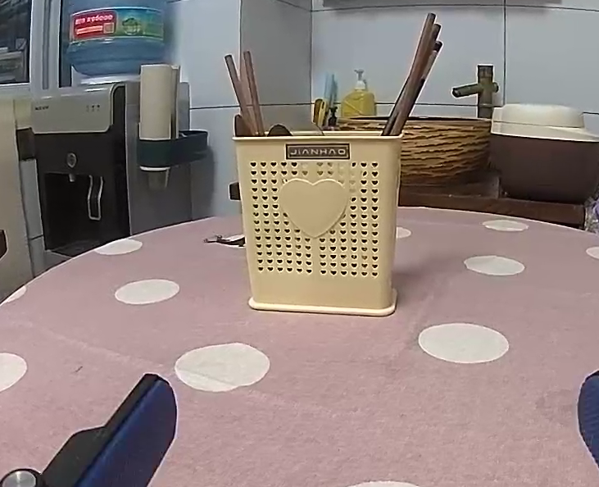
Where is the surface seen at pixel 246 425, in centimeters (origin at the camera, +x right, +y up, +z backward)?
(-3.4, -10.8, -28.8)

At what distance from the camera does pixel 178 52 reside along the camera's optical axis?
4.059 feet

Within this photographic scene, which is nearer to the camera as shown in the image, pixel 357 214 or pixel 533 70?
pixel 357 214

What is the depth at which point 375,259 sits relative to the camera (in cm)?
42.4

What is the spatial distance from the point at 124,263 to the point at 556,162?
0.75 meters

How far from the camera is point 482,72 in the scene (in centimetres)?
121.4

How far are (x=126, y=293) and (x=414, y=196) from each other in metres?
0.66

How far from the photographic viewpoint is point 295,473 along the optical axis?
244 millimetres

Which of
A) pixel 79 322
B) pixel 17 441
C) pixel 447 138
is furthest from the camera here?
pixel 447 138

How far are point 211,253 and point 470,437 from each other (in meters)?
0.44

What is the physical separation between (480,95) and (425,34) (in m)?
0.92

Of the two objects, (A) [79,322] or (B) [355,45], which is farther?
(B) [355,45]

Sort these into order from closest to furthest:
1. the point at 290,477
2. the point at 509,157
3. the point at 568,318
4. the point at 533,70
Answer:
the point at 290,477
the point at 568,318
the point at 509,157
the point at 533,70

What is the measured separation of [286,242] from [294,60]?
1.11m

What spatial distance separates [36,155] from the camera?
1.16m

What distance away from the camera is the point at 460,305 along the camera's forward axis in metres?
0.44

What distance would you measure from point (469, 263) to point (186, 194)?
0.91 m

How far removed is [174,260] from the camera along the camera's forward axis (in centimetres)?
61.2

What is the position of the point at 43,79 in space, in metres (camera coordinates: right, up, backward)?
(-0.720, 0.438, -1.212)

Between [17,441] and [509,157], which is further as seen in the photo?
[509,157]

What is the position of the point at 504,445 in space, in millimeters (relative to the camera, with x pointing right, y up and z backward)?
(110, -114, -247)

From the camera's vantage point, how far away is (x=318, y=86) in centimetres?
151.3

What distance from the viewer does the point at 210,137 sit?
1.26m
